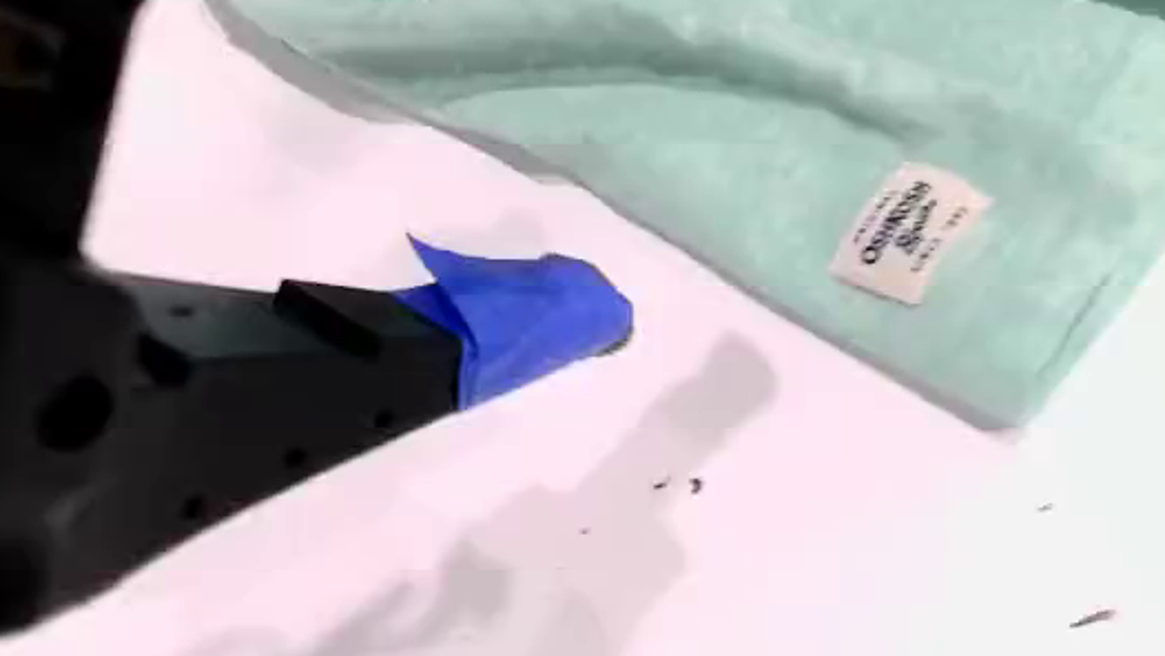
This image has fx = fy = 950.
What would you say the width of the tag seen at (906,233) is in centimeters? 1.8
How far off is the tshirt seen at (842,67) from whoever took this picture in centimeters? 18.7
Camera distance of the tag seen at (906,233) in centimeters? 17.7
